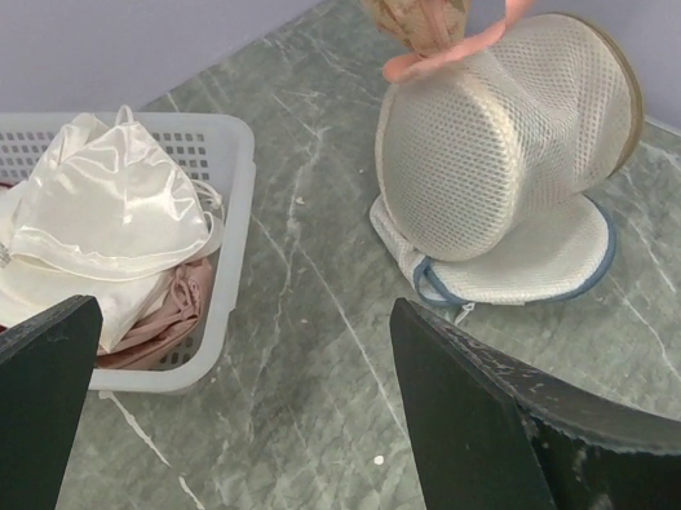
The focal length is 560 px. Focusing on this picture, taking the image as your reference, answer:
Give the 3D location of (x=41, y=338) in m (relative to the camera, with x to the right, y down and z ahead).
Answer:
(-0.060, 0.017, 0.106)

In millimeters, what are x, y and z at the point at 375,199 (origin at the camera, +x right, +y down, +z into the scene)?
(33, -55, 564)

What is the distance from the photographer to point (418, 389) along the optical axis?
0.130 m

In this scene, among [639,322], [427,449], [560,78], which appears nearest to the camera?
[427,449]

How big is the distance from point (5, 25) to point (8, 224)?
22.4 centimetres

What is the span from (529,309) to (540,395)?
0.439m

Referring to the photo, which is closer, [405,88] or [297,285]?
[405,88]

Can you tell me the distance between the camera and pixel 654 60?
2.179 ft

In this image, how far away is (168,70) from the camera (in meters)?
0.673

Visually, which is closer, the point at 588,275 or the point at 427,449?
the point at 427,449

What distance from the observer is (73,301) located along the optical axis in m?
0.129

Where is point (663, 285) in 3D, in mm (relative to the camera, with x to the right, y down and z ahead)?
(279, 27, 526)

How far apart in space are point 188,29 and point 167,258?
0.354m

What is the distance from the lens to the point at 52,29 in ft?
1.754

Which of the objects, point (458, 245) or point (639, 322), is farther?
point (639, 322)

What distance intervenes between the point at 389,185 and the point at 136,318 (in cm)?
23.9

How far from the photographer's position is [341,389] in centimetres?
45.6

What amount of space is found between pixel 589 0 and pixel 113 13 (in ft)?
1.766

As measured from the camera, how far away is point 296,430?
43.4cm

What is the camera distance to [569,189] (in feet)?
1.464

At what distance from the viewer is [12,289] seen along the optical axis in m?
0.389

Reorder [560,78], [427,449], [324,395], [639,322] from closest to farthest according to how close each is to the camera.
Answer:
[427,449], [560,78], [324,395], [639,322]

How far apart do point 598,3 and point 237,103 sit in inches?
16.86
